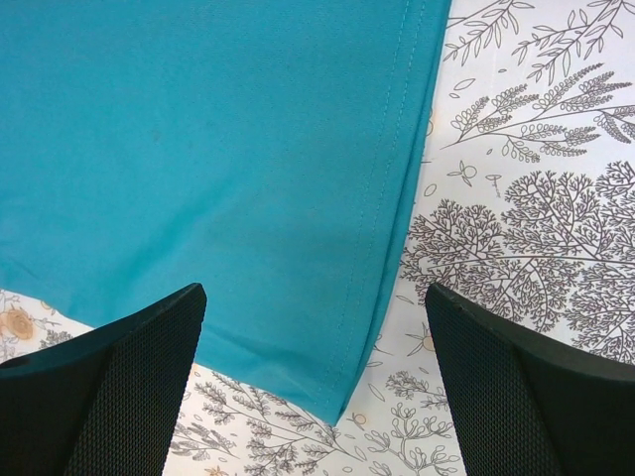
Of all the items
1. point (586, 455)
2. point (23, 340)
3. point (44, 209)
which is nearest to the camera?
point (586, 455)

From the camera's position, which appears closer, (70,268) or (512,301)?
(512,301)

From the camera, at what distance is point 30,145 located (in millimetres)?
260

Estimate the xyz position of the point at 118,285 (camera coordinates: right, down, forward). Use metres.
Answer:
(-0.137, 0.029, 0.266)

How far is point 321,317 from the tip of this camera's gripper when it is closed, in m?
0.08

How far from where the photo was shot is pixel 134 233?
25.2cm

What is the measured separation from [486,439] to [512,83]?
5.77 inches

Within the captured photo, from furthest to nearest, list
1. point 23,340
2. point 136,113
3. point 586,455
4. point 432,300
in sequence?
1. point 23,340
2. point 136,113
3. point 432,300
4. point 586,455

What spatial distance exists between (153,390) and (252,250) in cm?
13.0

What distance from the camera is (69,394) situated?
0.228 feet

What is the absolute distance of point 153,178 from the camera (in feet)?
0.78

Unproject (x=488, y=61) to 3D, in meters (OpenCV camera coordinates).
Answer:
(0.075, -0.080, 0.170)

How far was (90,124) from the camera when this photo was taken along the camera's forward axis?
0.792 ft

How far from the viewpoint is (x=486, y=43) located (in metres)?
0.17

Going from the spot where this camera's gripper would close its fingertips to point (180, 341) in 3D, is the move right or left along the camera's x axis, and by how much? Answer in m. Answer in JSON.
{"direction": "left", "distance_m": 0.042}

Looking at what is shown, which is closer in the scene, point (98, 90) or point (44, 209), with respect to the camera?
point (98, 90)

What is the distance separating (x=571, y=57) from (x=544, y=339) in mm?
133

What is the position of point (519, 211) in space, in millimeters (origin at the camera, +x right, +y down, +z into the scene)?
(95, -14, 182)

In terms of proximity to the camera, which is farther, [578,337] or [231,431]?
[231,431]

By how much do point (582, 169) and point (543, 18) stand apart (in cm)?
6.6

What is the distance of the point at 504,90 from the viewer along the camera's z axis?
0.562 ft

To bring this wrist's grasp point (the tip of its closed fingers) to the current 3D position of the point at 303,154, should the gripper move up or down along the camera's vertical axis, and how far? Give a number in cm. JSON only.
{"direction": "up", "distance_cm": 6.5}

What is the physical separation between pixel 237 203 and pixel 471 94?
133 mm

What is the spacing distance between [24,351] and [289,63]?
12.45 inches

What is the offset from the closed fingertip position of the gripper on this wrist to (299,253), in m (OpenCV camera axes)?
(-0.009, -0.013, 0.071)

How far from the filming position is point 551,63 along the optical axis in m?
0.16

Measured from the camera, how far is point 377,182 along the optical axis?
7.76 inches
